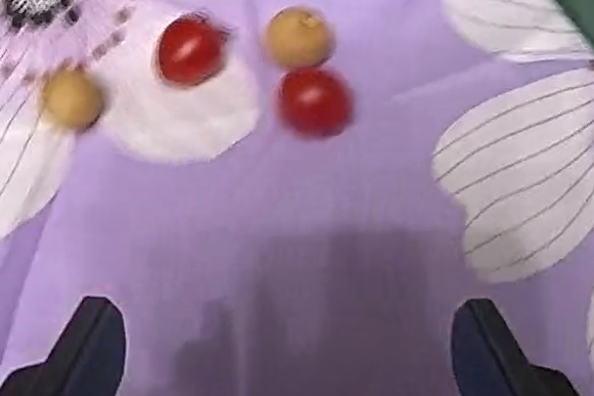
### Using the usual image convention with the origin at the top-left corner, which has a smaller row index: the dull yellow fruit near (295,37) or the dark red tomato near (313,102)?
The dull yellow fruit.

### Suppose a haze effect is added that grows stronger toward the top of the picture; which of the dark red tomato near (313,102) or the dull yellow fruit near (295,37) looks hazier?
The dull yellow fruit.

